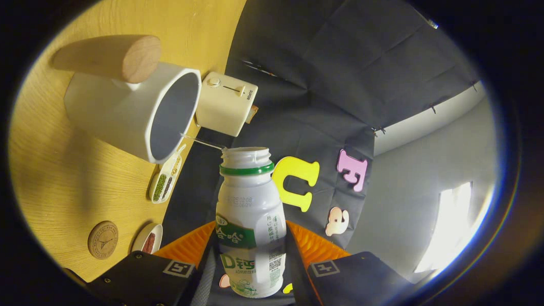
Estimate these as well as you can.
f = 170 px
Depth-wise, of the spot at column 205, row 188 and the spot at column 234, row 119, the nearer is the spot at column 234, row 119.
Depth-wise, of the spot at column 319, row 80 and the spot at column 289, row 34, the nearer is the spot at column 289, row 34.
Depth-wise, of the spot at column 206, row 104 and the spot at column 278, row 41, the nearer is the spot at column 206, row 104.
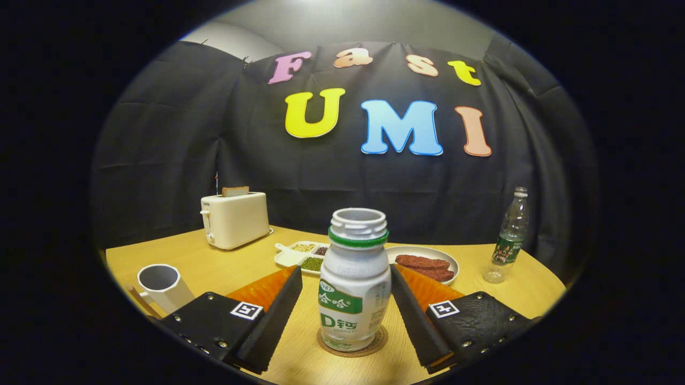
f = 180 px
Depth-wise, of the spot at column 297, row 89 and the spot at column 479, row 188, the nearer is the spot at column 479, row 188.
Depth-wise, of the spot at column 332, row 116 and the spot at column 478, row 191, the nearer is the spot at column 478, row 191.
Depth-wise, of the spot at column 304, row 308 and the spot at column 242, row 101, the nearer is the spot at column 304, row 308.
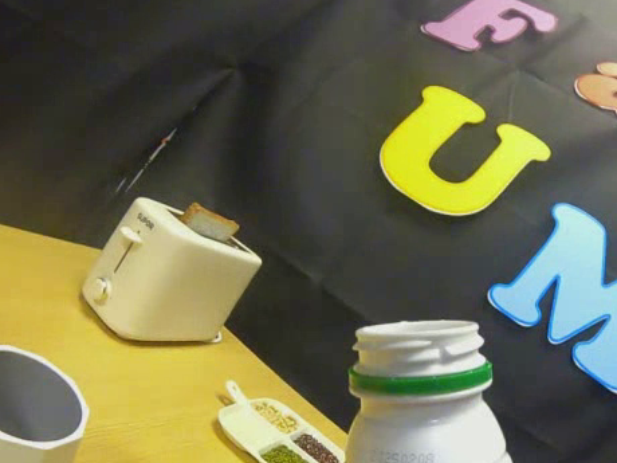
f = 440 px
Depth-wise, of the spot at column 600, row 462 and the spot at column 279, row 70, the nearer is the spot at column 600, row 462.
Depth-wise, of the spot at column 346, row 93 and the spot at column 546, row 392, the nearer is the spot at column 546, row 392.
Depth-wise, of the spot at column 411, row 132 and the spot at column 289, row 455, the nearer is the spot at column 289, row 455.
